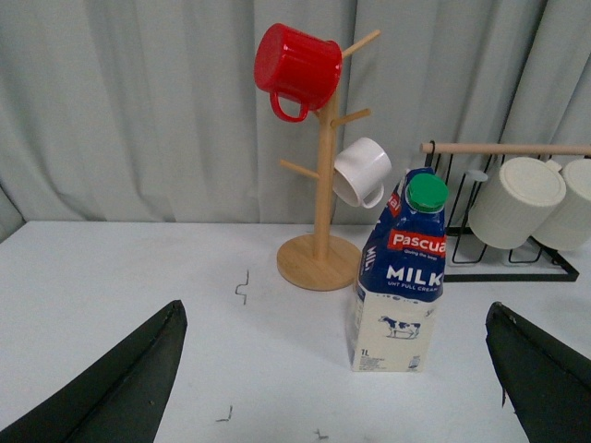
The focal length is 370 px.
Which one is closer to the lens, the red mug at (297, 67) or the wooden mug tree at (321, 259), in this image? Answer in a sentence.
Comparing the red mug at (297, 67) with the wooden mug tree at (321, 259), the nearer to the camera is the red mug.

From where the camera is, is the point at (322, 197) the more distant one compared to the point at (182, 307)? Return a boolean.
True

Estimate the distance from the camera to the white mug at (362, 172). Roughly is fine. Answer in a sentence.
Along the camera's viewing axis, the white mug at (362, 172) is 468 millimeters out.

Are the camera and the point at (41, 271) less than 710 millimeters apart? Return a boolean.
True

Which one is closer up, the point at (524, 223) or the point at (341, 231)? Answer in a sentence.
In this photo, of the point at (524, 223) and the point at (341, 231), the one closer to the camera is the point at (524, 223).

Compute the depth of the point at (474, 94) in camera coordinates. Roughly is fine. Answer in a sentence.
The point at (474, 94) is at a depth of 499 millimeters.

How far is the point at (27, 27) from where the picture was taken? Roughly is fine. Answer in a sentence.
The camera is separated from the point at (27, 27) by 443 millimeters.

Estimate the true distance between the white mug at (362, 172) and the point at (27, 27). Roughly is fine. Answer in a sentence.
In the real scene, the white mug at (362, 172) and the point at (27, 27) are separated by 445 millimeters, point to point.

